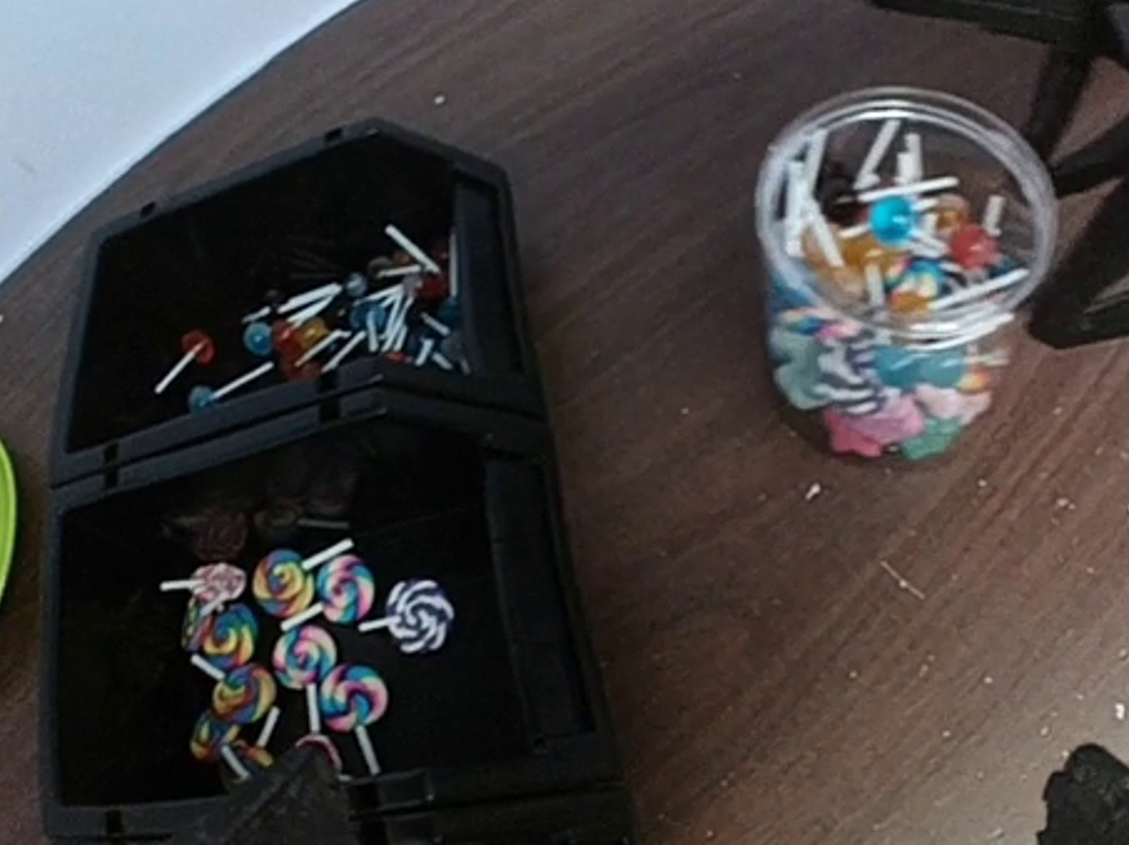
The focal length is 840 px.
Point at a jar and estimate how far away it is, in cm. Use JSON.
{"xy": [903, 203], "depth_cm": 24.3}
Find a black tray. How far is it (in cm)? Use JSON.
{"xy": [195, 260], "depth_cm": 31.4}
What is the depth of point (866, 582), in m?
0.271
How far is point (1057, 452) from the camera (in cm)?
28.2
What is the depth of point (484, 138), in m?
0.391
